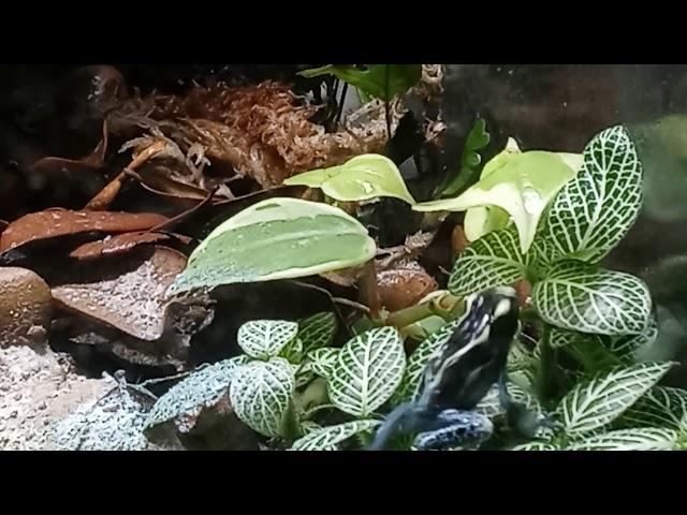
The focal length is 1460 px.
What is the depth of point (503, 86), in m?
0.39
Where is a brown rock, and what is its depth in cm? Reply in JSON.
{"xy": [404, 287], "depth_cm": 39.2}
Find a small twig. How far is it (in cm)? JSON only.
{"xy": [121, 178], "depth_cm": 41.1}
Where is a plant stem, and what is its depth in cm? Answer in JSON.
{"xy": [545, 367], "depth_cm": 35.7}
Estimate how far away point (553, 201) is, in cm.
35.5
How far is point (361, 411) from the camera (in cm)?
34.1
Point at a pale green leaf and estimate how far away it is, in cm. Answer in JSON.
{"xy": [277, 246], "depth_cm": 35.7}
